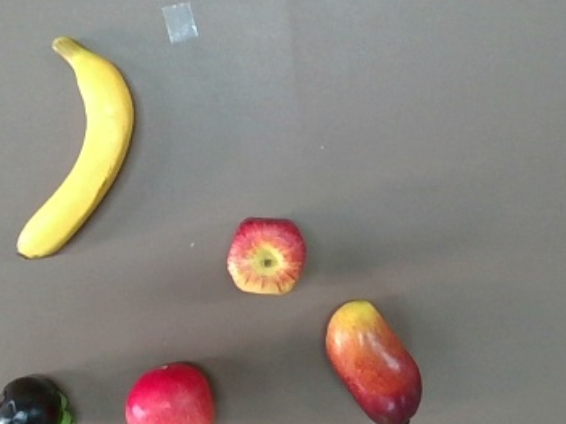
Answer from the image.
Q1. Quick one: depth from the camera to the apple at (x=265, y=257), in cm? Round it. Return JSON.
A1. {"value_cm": 50}

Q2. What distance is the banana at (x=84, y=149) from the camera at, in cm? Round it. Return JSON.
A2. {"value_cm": 52}

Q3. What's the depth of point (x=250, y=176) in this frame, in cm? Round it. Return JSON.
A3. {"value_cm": 55}

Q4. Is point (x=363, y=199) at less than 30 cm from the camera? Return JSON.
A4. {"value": false}

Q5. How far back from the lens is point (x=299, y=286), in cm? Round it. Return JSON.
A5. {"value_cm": 57}

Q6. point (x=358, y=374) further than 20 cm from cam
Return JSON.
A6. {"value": true}

